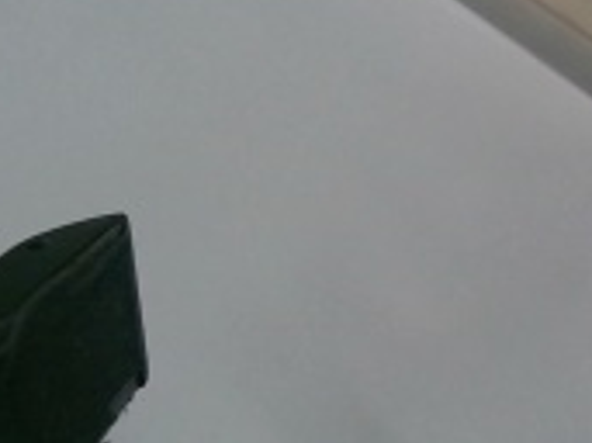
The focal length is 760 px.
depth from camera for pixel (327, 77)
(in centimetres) 26.6 cm.
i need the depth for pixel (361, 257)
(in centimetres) 22.2 cm.
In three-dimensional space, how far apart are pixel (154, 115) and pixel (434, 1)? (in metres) 0.114 m.
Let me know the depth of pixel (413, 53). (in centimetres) 27.0 cm.
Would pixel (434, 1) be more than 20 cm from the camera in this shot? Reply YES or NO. YES.
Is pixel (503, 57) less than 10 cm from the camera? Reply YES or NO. NO.
